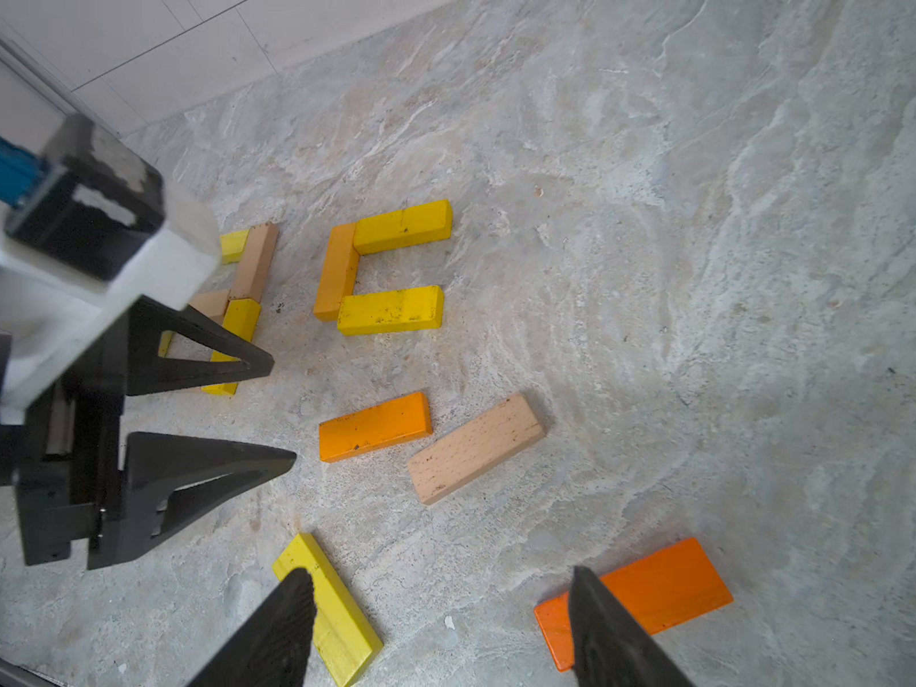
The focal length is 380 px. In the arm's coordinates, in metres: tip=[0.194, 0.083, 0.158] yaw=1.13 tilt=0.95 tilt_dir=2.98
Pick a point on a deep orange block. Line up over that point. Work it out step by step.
Deep orange block: at (650, 588)
Spot straight below the gripper: (529, 568)
Offset right in the picture ≈ 0.062 m
Offset up in the picture ≈ -0.006 m
Picture right, in the arm's axes = (cos(yaw), sin(yaw)) = (cos(1.13), sin(1.13)) = (0.427, 0.904)
Picture up, in the arm's axes = (-sin(yaw), cos(yaw)) = (-0.904, 0.427)
Move = offset right × picture right + offset up × picture up = 0.062 × (0.427, 0.904) + (-0.006) × (-0.904, 0.427) = (0.032, 0.053) m
Goal = tip + move = (0.194, 0.083) + (0.032, 0.053) = (0.226, 0.136) m
Distance to move = √(0.032² + 0.053²) = 0.062 m
Lined up before moving (within 0.02 m)? 0.062 ≥ 0.02, so no
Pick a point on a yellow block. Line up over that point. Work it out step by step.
Yellow block: at (327, 607)
Spot straight below the gripper: (529, 568)
Offset right in the picture ≈ -0.128 m
Offset up in the picture ≈ -0.023 m
Picture right, in the arm's axes = (cos(yaw), sin(yaw)) = (cos(1.13), sin(1.13)) = (0.427, 0.904)
Picture up, in the arm's axes = (-sin(yaw), cos(yaw)) = (-0.904, 0.427)
Move = offset right × picture right + offset up × picture up = -0.128 × (0.427, 0.904) + (-0.023) × (-0.904, 0.427) = (-0.034, -0.126) m
Goal = tip + move = (0.194, 0.083) + (-0.034, -0.126) = (0.160, -0.043) m
Distance to move = √((-0.034)² + (-0.126)²) = 0.131 m
Lined up before moving (within 0.02 m)? 0.131 ≥ 0.02, so no
